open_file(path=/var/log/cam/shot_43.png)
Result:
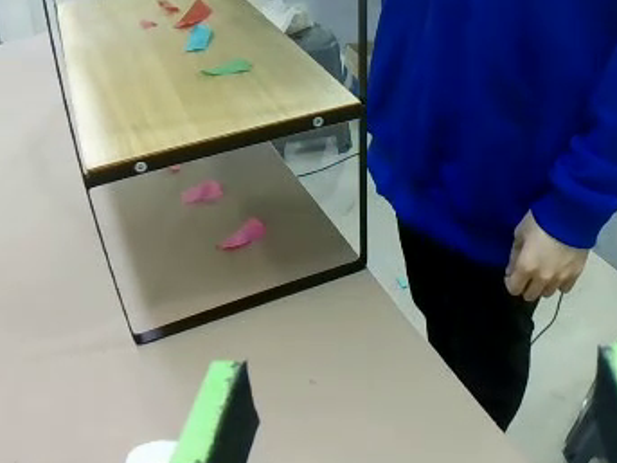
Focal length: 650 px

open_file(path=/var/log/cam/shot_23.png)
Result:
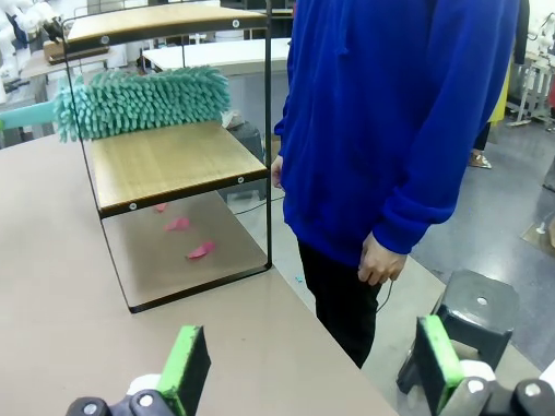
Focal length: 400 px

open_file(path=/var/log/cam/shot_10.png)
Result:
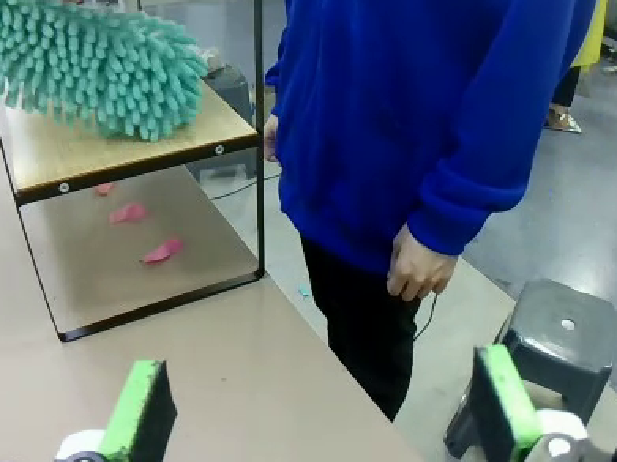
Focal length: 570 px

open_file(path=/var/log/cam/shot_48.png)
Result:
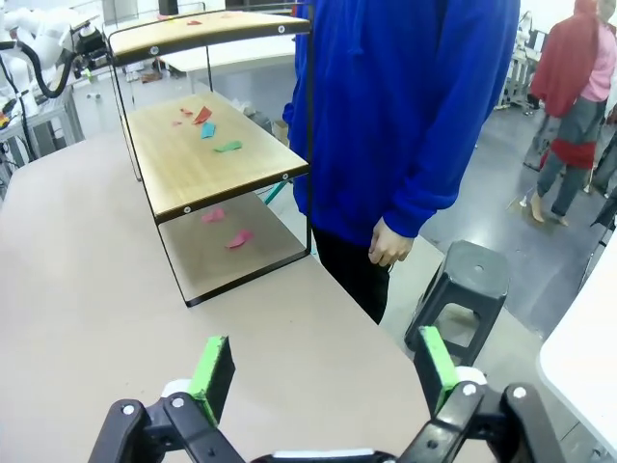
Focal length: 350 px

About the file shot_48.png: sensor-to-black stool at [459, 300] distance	111.4 cm
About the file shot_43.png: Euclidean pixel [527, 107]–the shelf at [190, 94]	30.8 cm
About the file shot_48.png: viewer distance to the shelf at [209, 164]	44.2 cm
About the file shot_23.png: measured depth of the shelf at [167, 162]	49.0 cm
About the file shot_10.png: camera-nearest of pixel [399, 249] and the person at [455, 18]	The person at [455, 18]
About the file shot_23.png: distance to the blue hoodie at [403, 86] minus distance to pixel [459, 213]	-161.6 cm
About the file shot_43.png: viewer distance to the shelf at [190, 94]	49.2 cm
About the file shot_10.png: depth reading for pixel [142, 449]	12.3 cm
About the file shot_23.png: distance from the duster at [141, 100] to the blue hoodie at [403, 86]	39.3 cm
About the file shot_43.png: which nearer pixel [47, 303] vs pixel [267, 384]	Pixel [267, 384]
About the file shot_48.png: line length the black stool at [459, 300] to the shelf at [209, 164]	98.6 cm
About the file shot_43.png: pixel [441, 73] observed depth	62.9 cm
